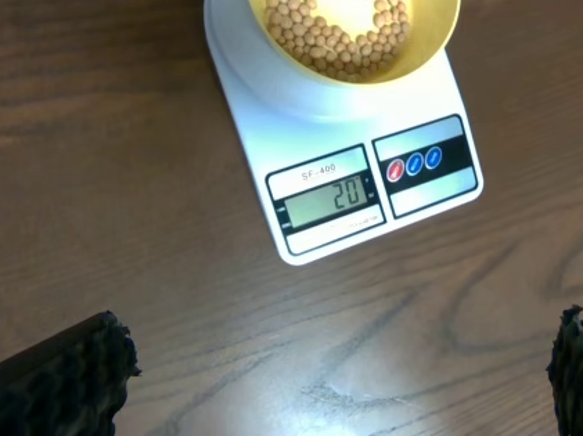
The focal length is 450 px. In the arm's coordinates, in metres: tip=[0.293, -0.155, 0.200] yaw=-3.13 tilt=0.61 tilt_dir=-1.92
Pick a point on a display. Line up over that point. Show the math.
Display: at (331, 200)
Where the gripper would land: (268, 272)
Offset right in the image ≈ 0.038 m
Offset up in the image ≈ 0.048 m
Image right, in the arm's axes = (cos(yaw), sin(yaw)) = (cos(-3.13), sin(-3.13)) = (-1.000, -0.012)
Image up, in the arm's axes = (-sin(yaw), cos(yaw)) = (0.012, -1.000)
Move = offset right · image right + offset up · image up = 0.038 · (-1.000, -0.012) + 0.048 · (0.012, -1.000) = (-0.037, -0.048) m
Goal = tip + move = (0.293, -0.155) + (-0.037, -0.048) = (0.256, -0.203) m
Length of the move = √((-0.037)² + (-0.048)²) = 0.061 m
Lined up before the move (within 0.02 m)? 0.061 ≥ 0.02, so no
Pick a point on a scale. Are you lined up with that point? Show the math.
Scale: at (362, 170)
Where the gripper would land: (268, 272)
Offset right in the image ≈ 0.057 m
Offset up in the image ≈ 0.066 m
Image right, in the arm's axes = (cos(yaw), sin(yaw)) = (cos(-3.13), sin(-3.13)) = (-1.000, -0.012)
Image up, in the arm's axes = (-sin(yaw), cos(yaw)) = (0.012, -1.000)
Move = offset right · image right + offset up · image up = 0.057 · (-1.000, -0.012) + 0.066 · (0.012, -1.000) = (-0.056, -0.067) m
Goal = tip + move = (0.293, -0.155) + (-0.056, -0.067) = (0.237, -0.222) m
Length of the move = √((-0.056)² + (-0.067)²) = 0.087 m
Lined up (within 0.02 m)? 0.087 ≥ 0.02, so no
